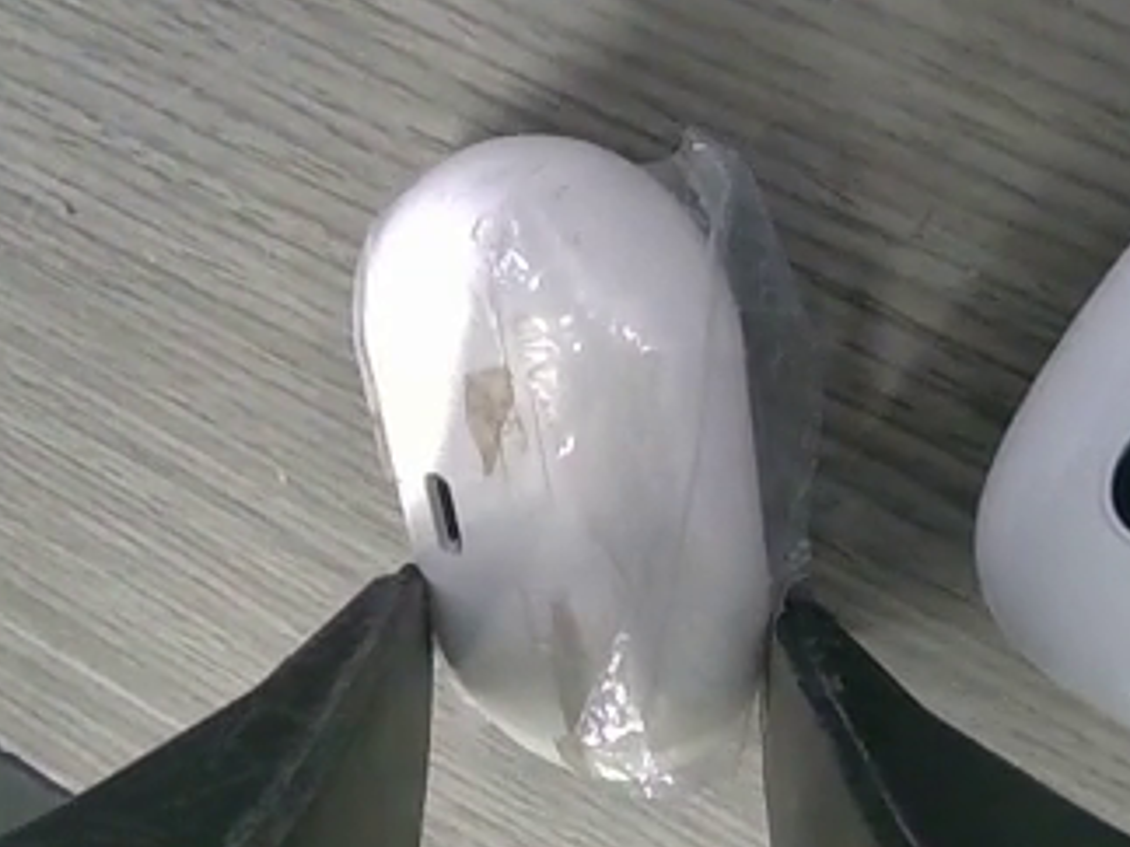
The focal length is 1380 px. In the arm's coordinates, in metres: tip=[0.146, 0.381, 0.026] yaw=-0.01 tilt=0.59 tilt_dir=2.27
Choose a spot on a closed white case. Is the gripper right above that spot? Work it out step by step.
Closed white case: at (565, 439)
Going straight down, the gripper lands at: (595, 635)
Gap right in the image ≈ 0.003 m
Gap up in the image ≈ 0.029 m
Image right, in the arm's axes = (cos(yaw), sin(yaw)) = (cos(-0.01), sin(-0.01)) = (1.000, -0.010)
Image up, in the arm's axes = (-sin(yaw), cos(yaw)) = (0.010, 1.000)
Move = gap right * image right + gap up * image up = 0.003 * (1.000, -0.010) + 0.029 * (0.010, 1.000) = (0.003, 0.029) m
Target = tip + move = (0.146, 0.381) + (0.003, 0.029) = (0.149, 0.410) m
Length of the move = sqrt(0.003^2 + 0.029^2) = 0.029 m
Lined up (within 0.02 m)? 0.029 >= 0.02, so no
